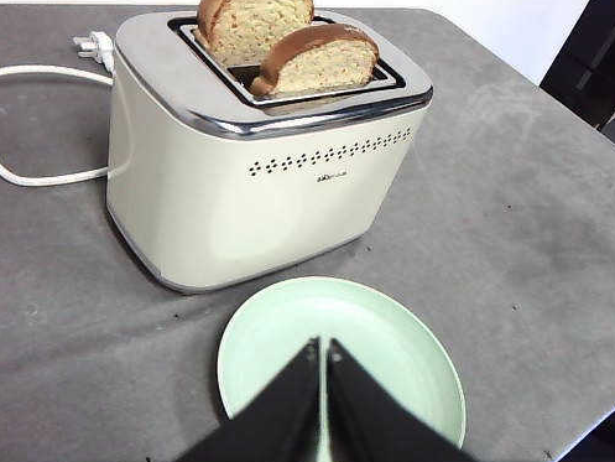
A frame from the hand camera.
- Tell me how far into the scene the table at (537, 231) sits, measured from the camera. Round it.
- About 70 cm.
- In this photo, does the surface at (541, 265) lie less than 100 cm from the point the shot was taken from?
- yes
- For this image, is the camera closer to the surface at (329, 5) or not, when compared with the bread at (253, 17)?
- no
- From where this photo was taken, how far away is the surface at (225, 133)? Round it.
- 36 cm from the camera.
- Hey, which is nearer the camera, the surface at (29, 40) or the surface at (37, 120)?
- the surface at (37, 120)
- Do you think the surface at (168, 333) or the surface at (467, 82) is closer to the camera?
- That's the surface at (168, 333).
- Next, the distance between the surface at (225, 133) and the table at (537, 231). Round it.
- approx 49 cm
